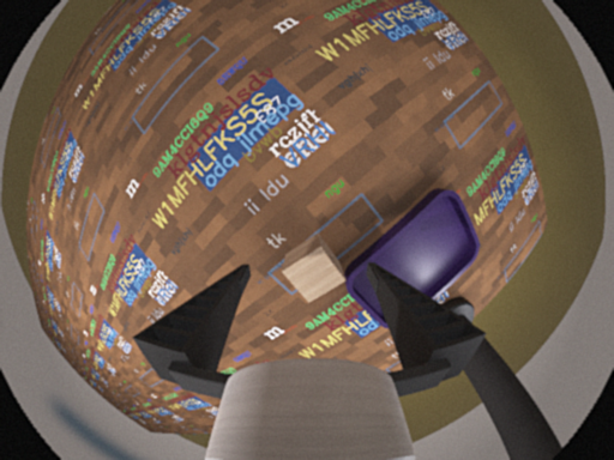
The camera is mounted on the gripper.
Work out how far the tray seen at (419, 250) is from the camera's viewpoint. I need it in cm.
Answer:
The range from the camera to the tray seen at (419, 250) is 22.1 cm.
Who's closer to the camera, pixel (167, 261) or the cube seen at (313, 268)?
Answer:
In the depth comparison of pixel (167, 261) and the cube seen at (313, 268), the closer one is the cube seen at (313, 268).
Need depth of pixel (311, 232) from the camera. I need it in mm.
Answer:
From the viewpoint of this photo, pixel (311, 232) is 217 mm away.
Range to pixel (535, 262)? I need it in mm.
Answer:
The estimated depth of pixel (535, 262) from the camera is 982 mm.
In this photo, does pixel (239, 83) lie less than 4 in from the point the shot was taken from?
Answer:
no
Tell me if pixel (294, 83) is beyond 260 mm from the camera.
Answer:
no
